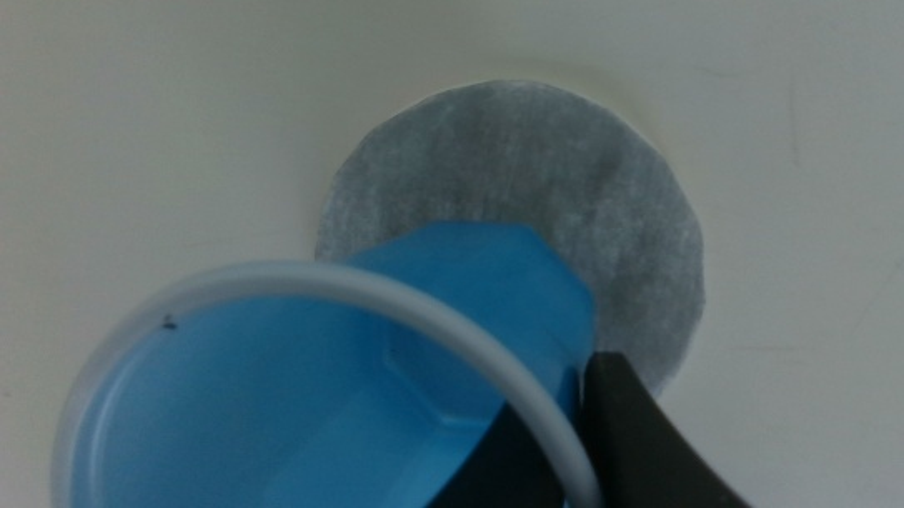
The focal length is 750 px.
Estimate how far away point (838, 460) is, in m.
0.183
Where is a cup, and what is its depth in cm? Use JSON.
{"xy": [317, 398], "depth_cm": 16.7}
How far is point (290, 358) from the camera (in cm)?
17.0
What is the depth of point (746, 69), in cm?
17.0
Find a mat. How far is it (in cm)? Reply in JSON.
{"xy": [550, 182], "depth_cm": 17.3}
